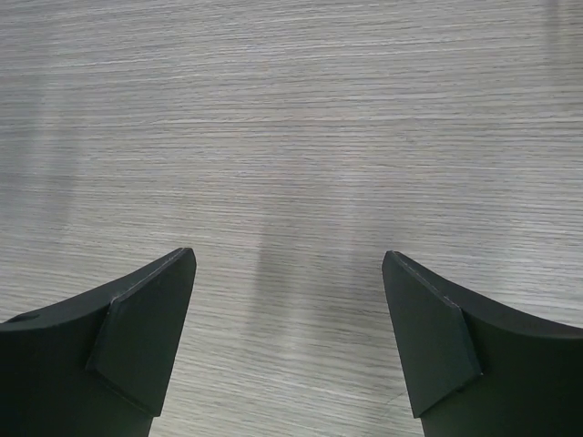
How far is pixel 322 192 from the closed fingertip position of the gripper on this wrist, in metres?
0.090

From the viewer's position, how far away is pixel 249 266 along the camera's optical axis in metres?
0.233

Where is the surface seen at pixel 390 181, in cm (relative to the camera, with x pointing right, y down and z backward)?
(6.0, -2.3, -22.0)

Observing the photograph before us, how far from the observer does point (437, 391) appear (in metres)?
0.096

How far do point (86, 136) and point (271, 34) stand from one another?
16.5cm

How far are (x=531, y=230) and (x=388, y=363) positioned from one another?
110 mm

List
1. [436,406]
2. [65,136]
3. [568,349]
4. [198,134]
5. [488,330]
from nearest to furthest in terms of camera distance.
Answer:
[568,349]
[488,330]
[436,406]
[198,134]
[65,136]

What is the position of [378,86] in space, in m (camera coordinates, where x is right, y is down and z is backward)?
(0.056, -0.085, -0.232)

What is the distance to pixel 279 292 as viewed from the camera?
225 mm

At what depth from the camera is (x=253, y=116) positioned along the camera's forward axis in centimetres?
24.9

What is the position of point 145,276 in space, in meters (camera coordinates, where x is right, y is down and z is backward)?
(-0.046, 0.018, -0.111)

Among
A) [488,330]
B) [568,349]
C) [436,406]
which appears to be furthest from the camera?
[436,406]

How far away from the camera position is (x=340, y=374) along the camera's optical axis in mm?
210

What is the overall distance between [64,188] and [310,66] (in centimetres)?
21.0

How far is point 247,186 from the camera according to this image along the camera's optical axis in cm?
24.2

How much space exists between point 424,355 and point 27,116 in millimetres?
350

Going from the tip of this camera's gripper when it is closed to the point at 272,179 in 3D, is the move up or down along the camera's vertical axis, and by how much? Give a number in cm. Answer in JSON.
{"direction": "up", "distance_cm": 4.3}

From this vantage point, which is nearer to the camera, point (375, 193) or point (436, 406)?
point (436, 406)

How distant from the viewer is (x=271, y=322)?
0.224 meters

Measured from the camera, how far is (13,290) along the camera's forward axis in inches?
10.76

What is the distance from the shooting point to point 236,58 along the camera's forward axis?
0.260 m

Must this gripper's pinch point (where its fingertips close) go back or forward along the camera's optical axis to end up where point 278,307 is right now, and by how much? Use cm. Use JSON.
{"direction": "forward", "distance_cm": 7.5}

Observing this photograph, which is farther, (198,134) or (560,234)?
(198,134)

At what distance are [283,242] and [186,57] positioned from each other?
0.532ft

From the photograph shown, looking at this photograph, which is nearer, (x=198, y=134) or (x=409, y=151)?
(x=409, y=151)

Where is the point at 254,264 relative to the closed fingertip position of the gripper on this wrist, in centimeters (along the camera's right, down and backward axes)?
(-2.2, 1.2, -8.3)

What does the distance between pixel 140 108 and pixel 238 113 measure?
3.21 inches
